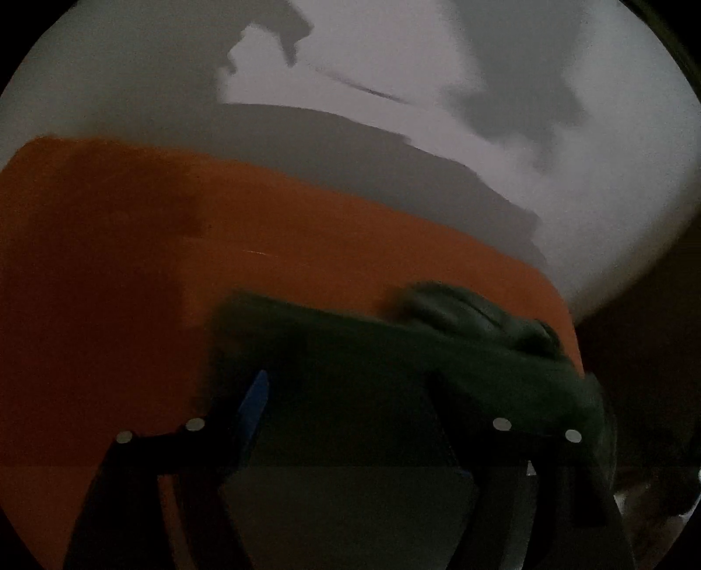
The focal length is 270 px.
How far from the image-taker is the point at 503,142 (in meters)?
0.38

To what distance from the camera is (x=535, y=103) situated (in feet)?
0.94

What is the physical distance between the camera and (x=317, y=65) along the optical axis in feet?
1.05
